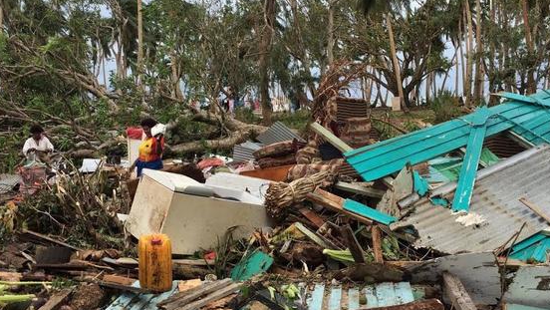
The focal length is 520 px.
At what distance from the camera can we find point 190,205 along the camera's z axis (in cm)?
523

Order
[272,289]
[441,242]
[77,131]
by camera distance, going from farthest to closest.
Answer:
[77,131] → [441,242] → [272,289]

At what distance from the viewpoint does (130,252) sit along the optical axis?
17.4ft

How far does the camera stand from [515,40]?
81.4ft

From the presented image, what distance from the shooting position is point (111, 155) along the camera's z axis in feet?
35.2

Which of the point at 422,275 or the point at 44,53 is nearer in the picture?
the point at 422,275

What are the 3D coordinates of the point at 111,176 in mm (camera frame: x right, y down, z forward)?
(-2422, 323, 7770)

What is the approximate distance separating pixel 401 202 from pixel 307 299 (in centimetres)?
190

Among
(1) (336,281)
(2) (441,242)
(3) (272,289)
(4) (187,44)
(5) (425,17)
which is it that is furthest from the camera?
(5) (425,17)

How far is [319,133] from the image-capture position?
7.16m

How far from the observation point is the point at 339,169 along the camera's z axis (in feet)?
20.9

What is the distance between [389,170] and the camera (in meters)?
5.69

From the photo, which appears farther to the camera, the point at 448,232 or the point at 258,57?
the point at 258,57

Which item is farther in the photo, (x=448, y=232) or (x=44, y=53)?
(x=44, y=53)

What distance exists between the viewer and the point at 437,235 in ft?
16.1

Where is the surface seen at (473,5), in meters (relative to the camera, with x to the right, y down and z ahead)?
(10.84, -8.15, 28.30)

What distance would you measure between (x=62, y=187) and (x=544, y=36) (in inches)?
1089

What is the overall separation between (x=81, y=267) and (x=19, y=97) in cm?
873

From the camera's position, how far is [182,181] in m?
5.54

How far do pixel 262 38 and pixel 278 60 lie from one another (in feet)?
13.4

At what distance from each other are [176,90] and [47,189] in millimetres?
6680

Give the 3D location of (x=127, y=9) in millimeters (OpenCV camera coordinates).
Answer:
(-9236, -9083, 32601)

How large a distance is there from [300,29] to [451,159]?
16222mm
